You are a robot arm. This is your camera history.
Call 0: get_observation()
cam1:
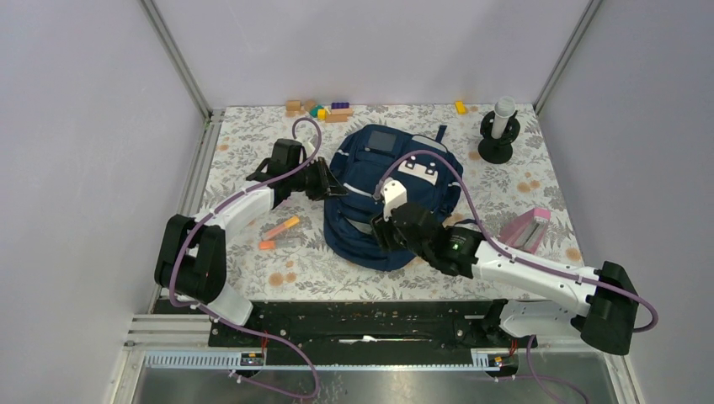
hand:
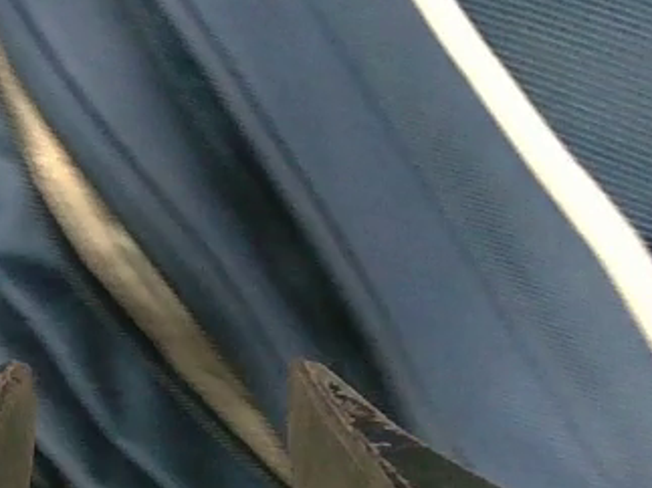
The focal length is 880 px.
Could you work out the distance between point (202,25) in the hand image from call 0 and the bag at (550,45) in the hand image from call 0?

2.9 in.

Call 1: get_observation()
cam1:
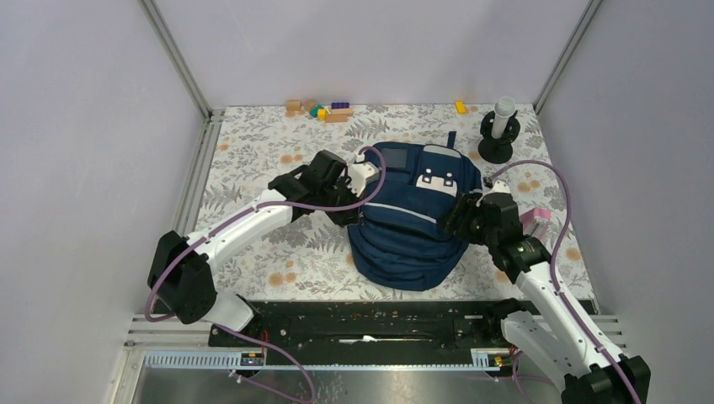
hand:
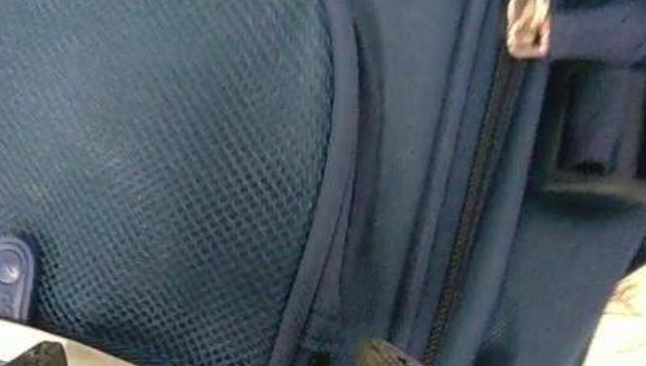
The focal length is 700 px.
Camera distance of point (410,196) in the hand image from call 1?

6.2 in.

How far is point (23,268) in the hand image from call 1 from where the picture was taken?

5.8 in.

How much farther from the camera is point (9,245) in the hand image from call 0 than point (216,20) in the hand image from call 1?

1.6 in.

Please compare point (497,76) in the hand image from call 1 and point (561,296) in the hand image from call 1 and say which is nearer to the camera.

Point (497,76) in the hand image from call 1.

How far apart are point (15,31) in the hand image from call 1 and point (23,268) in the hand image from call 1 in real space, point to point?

2.4 in.

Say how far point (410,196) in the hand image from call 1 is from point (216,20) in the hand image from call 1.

2.2 in.

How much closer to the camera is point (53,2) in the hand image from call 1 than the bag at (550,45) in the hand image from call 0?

1.3 in.

